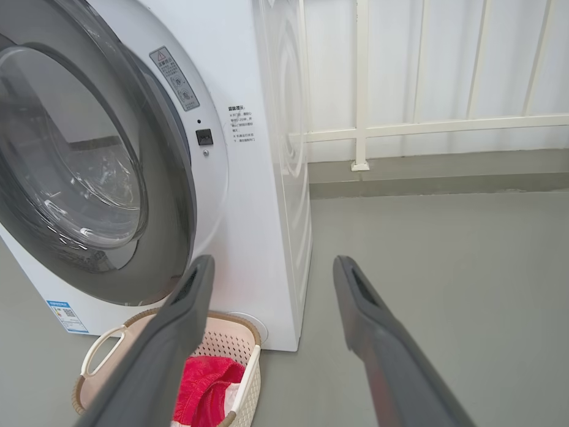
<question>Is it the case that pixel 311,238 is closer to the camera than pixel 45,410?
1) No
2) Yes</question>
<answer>1)</answer>
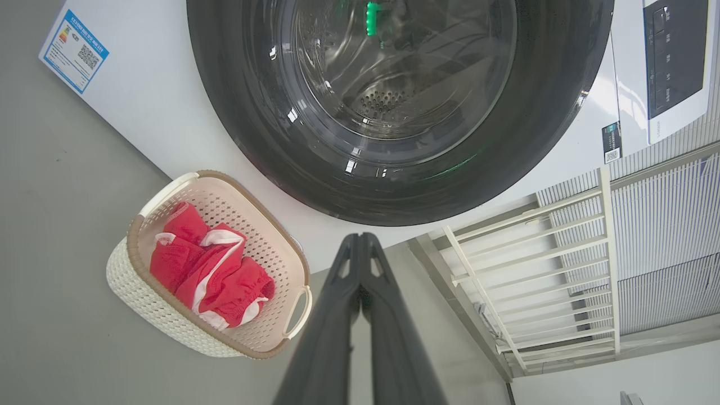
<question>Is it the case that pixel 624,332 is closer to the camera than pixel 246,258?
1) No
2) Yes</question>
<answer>1)</answer>
